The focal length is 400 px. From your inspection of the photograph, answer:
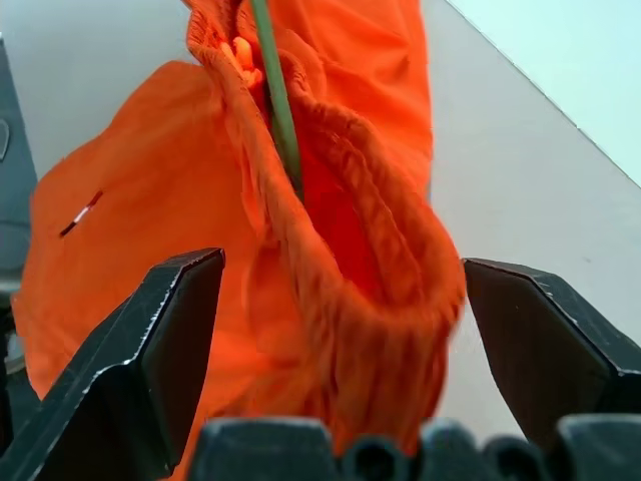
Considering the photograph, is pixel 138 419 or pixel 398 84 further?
pixel 398 84

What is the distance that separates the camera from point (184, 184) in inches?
9.23

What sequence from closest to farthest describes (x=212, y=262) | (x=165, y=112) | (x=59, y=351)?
(x=212, y=262) → (x=59, y=351) → (x=165, y=112)

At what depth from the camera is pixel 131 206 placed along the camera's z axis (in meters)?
0.24

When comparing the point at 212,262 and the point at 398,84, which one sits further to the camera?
the point at 398,84

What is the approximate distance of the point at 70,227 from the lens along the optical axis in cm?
25.7

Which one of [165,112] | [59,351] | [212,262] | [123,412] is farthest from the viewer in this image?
[165,112]

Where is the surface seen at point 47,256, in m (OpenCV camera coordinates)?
(-0.170, 0.011, 0.250)

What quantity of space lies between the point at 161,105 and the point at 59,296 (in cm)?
14.8

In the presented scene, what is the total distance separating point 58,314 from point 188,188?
0.10m

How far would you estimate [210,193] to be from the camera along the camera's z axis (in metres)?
0.23

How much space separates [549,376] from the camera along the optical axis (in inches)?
2.71

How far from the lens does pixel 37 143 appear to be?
1.007 ft

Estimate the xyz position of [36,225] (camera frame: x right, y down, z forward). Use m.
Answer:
(-0.184, -0.009, 0.258)

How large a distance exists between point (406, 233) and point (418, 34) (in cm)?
22.7

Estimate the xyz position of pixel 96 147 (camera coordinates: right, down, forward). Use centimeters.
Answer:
(-15.5, -6.5, 27.9)

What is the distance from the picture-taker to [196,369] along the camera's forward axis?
0.08 m

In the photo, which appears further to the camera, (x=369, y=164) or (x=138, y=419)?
(x=369, y=164)

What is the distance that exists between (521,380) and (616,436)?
0.03m

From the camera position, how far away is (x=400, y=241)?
9.3 cm

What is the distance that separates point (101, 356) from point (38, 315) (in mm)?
209

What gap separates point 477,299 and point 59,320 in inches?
8.66

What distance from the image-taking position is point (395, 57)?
0.796 feet
